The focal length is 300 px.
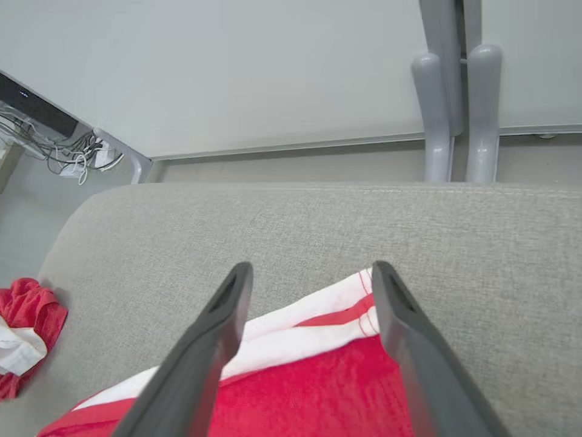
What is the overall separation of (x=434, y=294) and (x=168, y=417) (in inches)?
5.84

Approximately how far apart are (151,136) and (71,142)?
1.079 meters

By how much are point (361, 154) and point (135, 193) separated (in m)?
0.428

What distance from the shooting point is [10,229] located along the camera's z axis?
65.73 inches

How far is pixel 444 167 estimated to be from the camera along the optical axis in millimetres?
489

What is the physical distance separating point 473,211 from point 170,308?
247 millimetres

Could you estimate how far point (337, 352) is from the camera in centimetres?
16.6

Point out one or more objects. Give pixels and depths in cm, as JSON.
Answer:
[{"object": "garment", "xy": [311, 394], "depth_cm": 16.2}]

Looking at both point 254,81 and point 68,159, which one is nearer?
point 254,81

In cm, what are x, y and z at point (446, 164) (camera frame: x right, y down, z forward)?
(25.8, -8.9, 48.9)

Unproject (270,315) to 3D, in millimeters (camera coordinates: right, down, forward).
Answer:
(-14, 65, 195)

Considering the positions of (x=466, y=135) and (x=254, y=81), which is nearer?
(x=466, y=135)

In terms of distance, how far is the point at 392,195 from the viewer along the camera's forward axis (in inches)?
8.36

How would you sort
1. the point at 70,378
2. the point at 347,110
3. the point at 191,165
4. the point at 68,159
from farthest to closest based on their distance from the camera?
the point at 68,159
the point at 191,165
the point at 347,110
the point at 70,378

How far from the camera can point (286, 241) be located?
0.767 feet

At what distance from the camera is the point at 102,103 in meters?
0.799

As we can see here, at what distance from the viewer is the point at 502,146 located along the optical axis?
1.625 ft

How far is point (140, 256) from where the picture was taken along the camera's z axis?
12.80 inches
